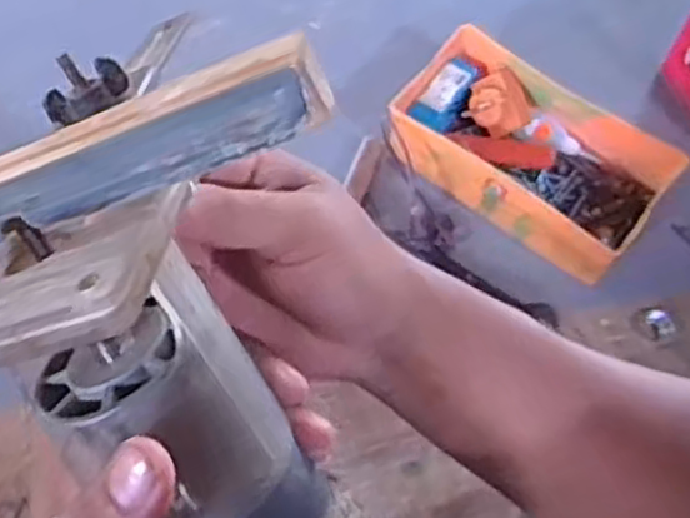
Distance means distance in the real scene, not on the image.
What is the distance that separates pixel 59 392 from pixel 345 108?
71.1 cm

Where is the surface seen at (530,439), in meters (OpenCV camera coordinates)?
(0.080, 0.078, 0.422)

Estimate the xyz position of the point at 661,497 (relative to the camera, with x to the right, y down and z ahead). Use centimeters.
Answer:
(14.0, 10.6, 43.6)

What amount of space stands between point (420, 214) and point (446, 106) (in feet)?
0.349

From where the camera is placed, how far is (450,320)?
1.294 ft

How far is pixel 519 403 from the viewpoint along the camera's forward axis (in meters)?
0.416

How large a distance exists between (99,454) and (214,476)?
0.040 metres

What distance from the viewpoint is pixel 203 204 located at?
0.335 m

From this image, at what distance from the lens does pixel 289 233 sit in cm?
34.7

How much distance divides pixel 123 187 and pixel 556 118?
2.334ft

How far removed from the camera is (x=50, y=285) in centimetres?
25.1

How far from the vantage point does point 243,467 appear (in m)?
0.307

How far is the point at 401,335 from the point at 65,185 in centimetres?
16.9

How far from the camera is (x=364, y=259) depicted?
0.366m

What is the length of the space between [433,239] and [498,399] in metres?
0.477

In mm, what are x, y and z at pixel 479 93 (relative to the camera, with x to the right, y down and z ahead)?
(124, -155, 883)

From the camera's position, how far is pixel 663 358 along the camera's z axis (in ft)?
2.824

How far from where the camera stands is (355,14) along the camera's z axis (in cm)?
103.4

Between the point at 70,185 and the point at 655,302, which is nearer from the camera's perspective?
the point at 70,185
